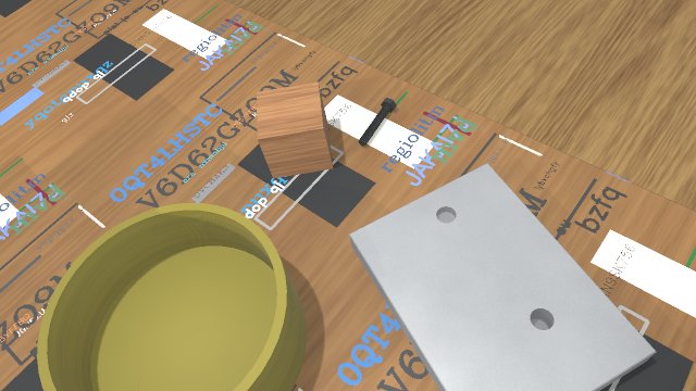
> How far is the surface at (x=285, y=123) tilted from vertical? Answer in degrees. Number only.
90
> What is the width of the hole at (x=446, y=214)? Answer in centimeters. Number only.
0.9
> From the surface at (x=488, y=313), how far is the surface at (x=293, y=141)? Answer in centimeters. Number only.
12.8
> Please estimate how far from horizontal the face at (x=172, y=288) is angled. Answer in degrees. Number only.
0
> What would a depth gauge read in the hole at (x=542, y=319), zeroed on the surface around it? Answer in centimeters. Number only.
1.2
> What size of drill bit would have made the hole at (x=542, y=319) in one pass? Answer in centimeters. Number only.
1.0
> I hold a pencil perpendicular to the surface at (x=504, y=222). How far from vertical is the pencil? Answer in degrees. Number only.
0
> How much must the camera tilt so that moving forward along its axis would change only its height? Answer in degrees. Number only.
35
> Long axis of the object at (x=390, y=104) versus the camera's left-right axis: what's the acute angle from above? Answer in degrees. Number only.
59
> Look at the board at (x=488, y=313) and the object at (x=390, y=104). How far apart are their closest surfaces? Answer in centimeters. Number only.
5.2
